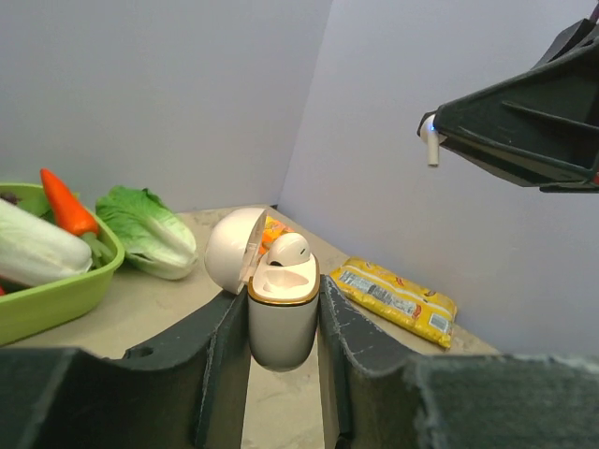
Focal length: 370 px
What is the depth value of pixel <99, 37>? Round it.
54 centimeters.
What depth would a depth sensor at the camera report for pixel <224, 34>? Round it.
68 centimeters.
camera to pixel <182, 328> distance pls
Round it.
9 centimeters.
